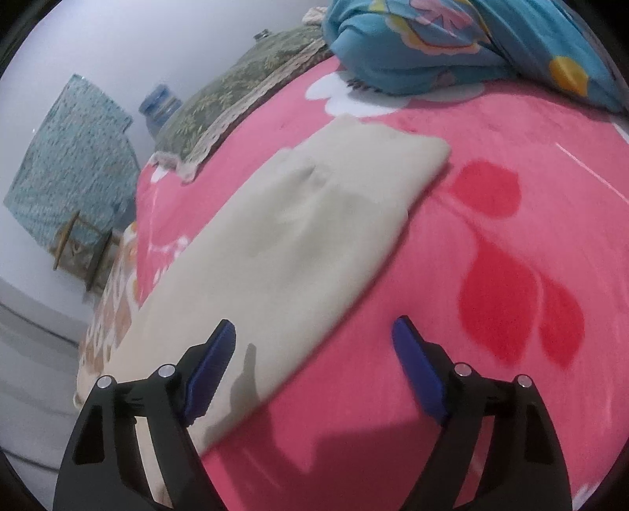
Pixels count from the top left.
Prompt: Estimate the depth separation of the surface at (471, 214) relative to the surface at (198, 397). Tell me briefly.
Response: The depth of the surface at (471, 214) exceeds that of the surface at (198, 397) by 4.2 cm.

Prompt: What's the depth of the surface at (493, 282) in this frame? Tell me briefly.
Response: Along the camera's viewing axis, the surface at (493, 282) is 8.8 cm out.

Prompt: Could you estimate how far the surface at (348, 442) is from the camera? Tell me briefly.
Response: The distance between the lens and the surface at (348, 442) is 8.5 cm.

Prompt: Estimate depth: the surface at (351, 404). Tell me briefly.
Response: The camera is separated from the surface at (351, 404) by 9.4 cm.

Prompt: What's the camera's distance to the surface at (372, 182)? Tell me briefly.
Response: The camera is separated from the surface at (372, 182) by 12.9 cm.

